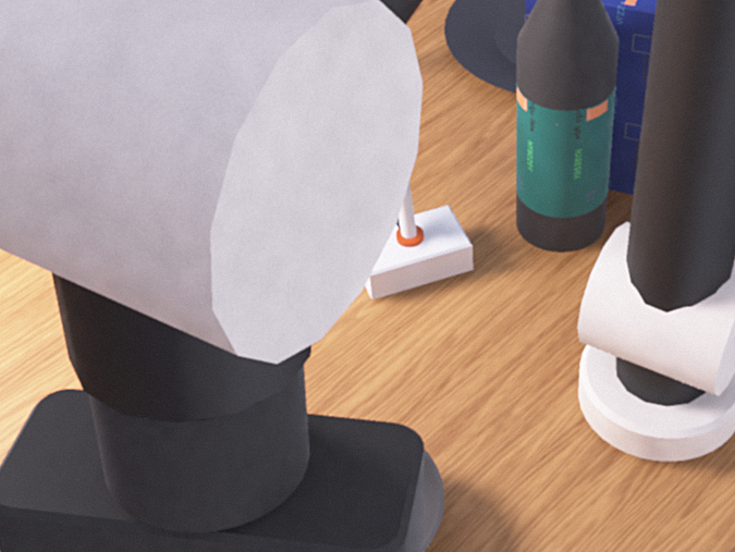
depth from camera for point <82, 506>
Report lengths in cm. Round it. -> 39
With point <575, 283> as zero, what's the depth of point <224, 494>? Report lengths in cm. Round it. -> -68
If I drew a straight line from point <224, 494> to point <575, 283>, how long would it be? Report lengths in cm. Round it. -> 71
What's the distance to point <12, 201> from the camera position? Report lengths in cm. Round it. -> 31
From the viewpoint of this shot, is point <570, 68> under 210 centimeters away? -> Yes
